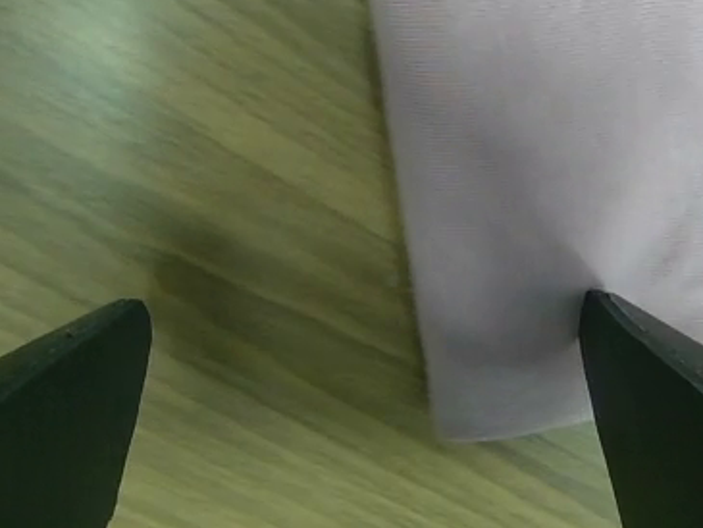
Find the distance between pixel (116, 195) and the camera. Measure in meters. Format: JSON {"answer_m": 0.151}
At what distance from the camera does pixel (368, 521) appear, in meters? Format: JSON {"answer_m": 0.185}
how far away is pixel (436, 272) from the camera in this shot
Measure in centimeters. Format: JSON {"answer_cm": 15.6}
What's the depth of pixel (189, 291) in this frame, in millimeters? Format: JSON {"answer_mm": 160}
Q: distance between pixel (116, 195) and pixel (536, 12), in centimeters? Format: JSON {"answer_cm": 8.7}
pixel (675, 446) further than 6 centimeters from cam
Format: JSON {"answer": true}
